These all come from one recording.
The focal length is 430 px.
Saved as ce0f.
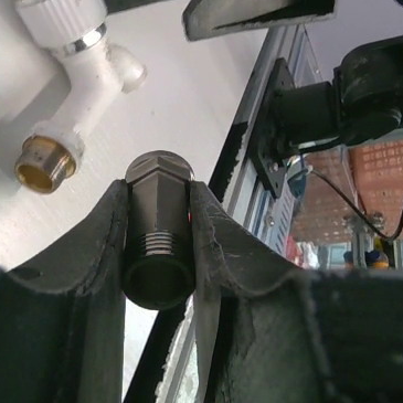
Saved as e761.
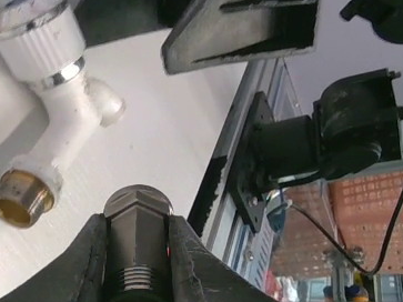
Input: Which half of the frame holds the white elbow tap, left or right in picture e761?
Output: Left
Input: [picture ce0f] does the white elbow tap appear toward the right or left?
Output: Left
